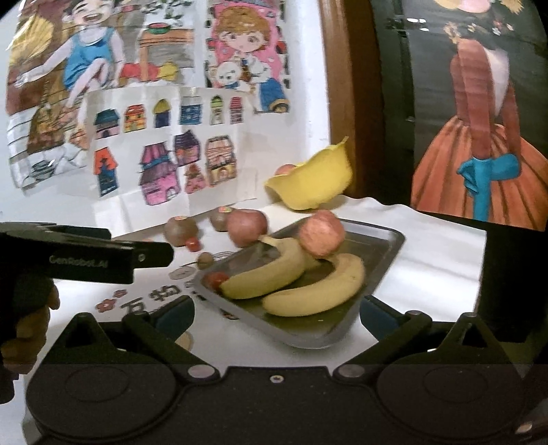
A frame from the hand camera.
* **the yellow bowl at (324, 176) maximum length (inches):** 7
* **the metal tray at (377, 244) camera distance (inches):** 16
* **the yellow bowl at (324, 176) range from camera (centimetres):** 49
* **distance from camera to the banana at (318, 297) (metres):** 0.25
